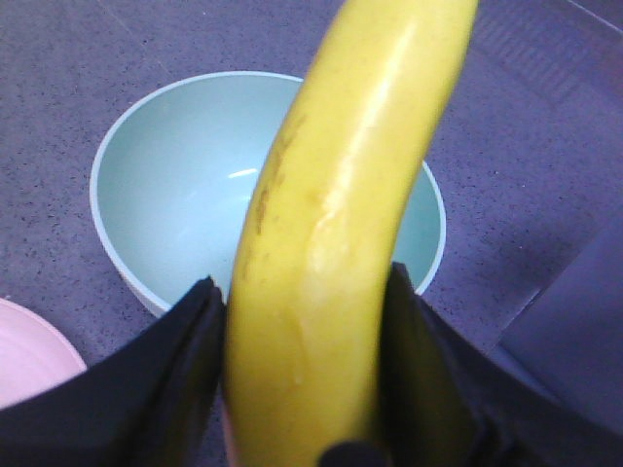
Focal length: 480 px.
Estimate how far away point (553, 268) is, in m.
0.412
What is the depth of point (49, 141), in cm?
37.3
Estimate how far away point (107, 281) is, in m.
0.314
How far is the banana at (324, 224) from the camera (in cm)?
11.3
